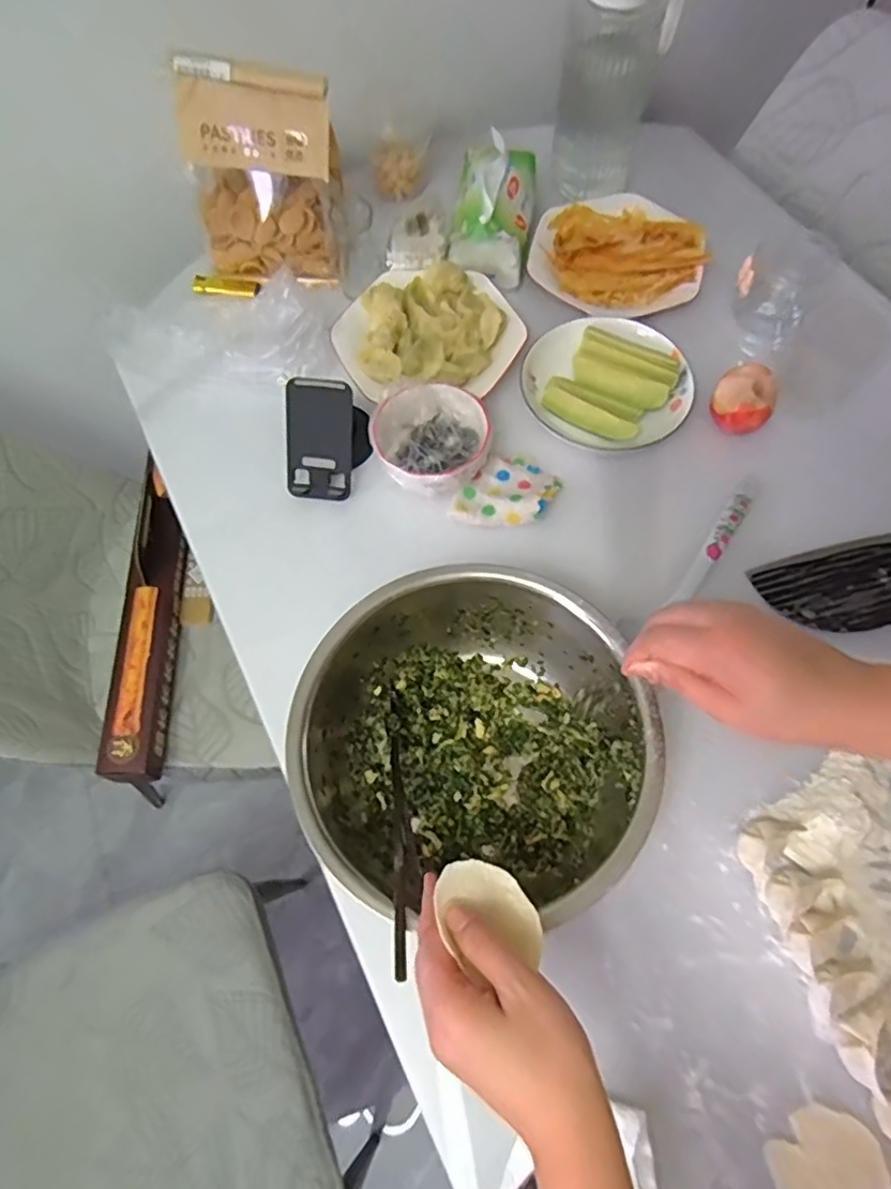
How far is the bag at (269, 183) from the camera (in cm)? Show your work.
Edge pixels: (244, 62), (263, 284)
True size ~ 24.8 cm
Size in pixels = sqrt((263 - 244)**2 + (284 - 62)**2) = 223 px
Focal length ~ 650 px
Distance = focal length * true size / size in pixels = 650 * 24.8 / 223 = 72.3 cm
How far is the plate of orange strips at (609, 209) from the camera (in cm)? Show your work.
Edge pixels: (528, 257), (709, 257)
True size ~ 21.6 cm
Size in pixels = 709 - 528 = 181 px
Distance = focal length * true size / size in pixels = 650 * 21.6 / 181 = 77.6 cm
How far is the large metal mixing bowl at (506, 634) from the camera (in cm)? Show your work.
Edge pixels: (285, 748), (665, 748)
True size ~ 30.1 cm
Size in pixels = 665 - 285 = 380 px
Distance = focal length * true size / size in pixels = 650 * 30.1 / 380 = 51.5 cm
